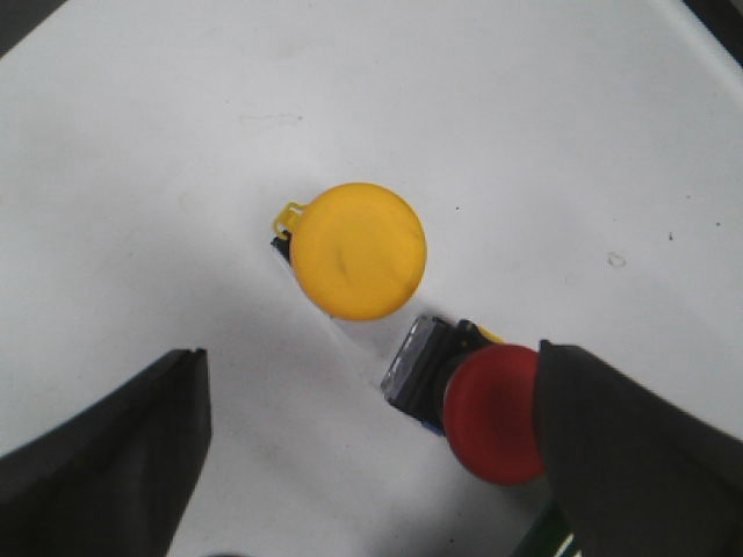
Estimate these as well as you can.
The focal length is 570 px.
Must the red button @ (489, 403) go left or right to be in the horizontal centre of the picture?
left
left or right: which way does the yellow button @ (356, 238) go to reach the red button @ (489, 403)?
right
Considering only width, is the yellow button @ (356, 238) too wide to pass between fingers opened to 2cm?
yes
